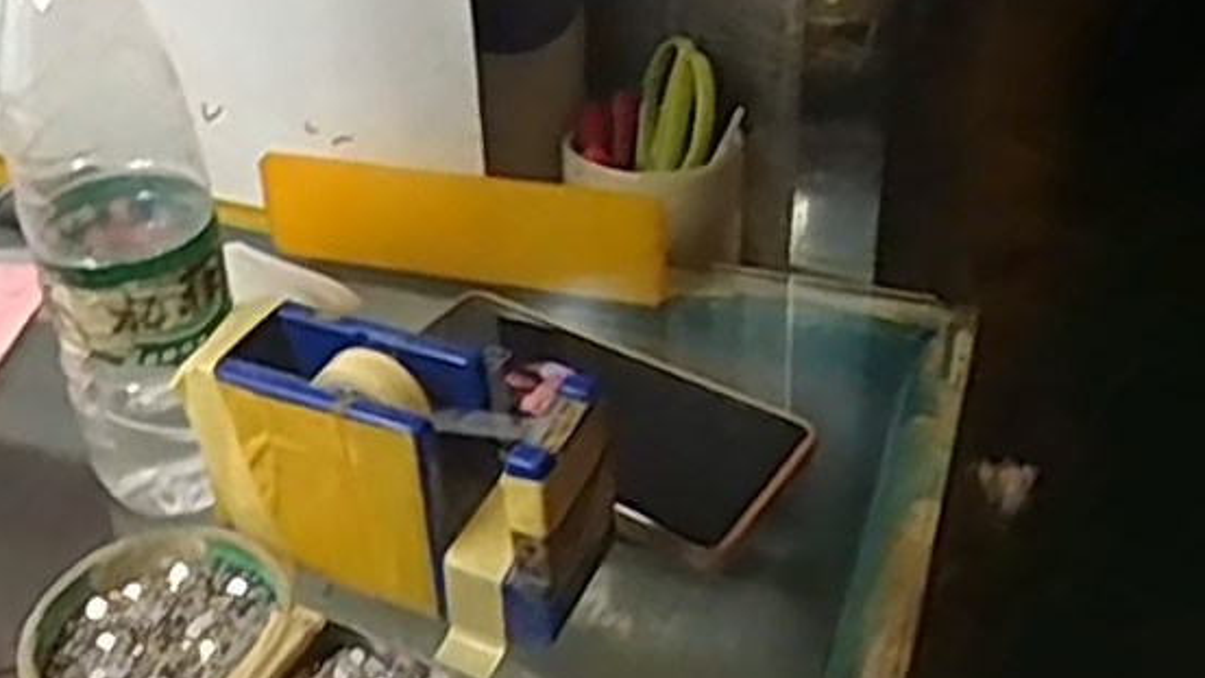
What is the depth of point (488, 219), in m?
0.606
